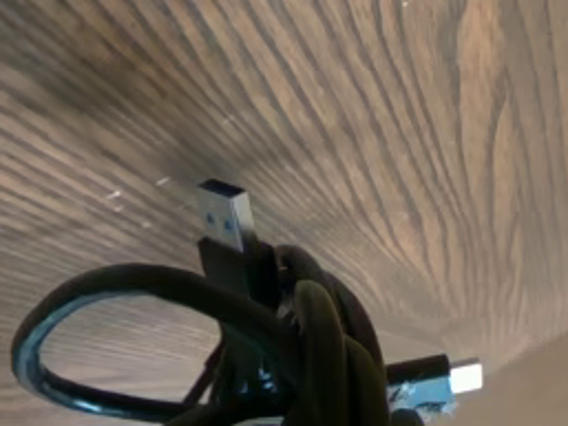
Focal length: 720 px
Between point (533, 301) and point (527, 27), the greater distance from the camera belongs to point (533, 301).
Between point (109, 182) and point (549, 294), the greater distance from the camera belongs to point (549, 294).
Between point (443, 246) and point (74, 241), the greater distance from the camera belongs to point (443, 246).
